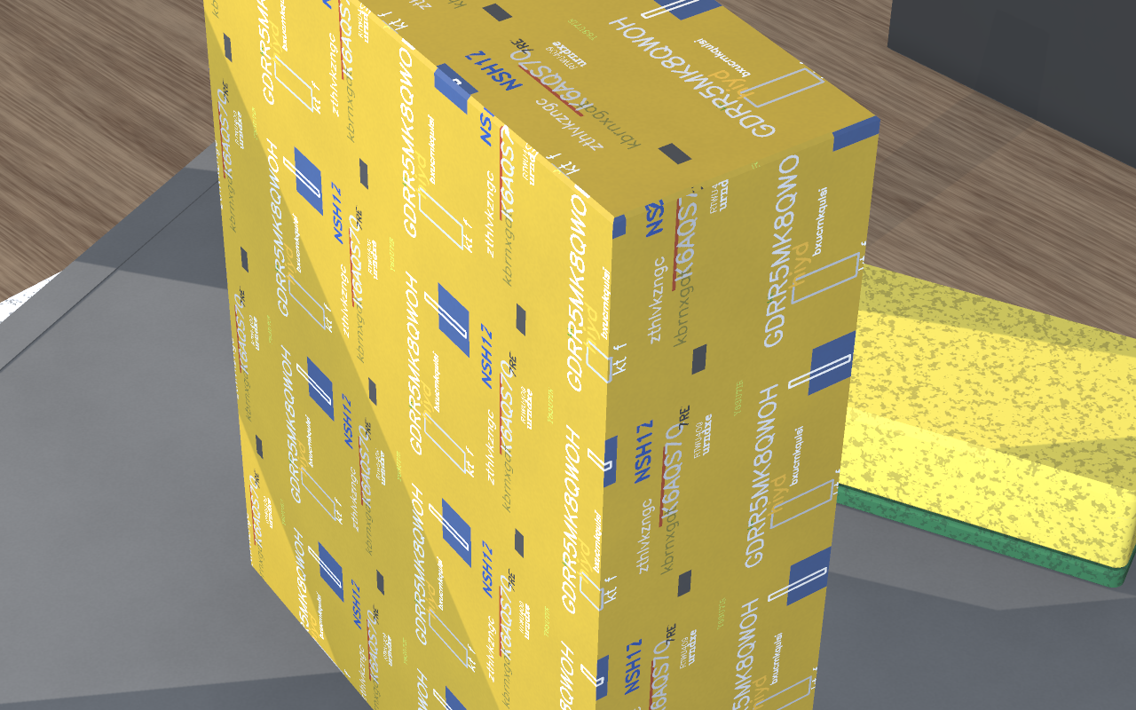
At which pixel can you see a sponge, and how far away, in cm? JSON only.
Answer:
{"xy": [993, 426], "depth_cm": 63.4}

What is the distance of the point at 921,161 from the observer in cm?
297.4

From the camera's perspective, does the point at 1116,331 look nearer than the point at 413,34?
No

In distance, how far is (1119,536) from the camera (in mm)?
624

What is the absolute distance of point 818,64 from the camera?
3140mm

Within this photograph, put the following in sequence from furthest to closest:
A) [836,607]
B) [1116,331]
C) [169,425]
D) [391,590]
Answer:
[1116,331] → [169,425] → [836,607] → [391,590]

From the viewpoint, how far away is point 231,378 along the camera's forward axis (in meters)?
0.695

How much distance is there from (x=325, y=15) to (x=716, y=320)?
10.1 centimetres

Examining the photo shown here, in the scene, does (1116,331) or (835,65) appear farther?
(835,65)

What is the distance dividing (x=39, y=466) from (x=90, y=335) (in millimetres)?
57

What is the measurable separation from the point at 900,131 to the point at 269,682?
2.490m

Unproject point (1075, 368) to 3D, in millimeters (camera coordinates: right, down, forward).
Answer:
(133, 4, 653)

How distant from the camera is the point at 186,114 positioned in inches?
119.09

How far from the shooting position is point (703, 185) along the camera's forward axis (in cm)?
42.6

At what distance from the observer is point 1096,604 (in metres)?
0.631

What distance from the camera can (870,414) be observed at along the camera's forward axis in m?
0.638

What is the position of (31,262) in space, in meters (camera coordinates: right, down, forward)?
(-0.599, -0.104, 2.788)

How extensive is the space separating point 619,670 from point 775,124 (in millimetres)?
116
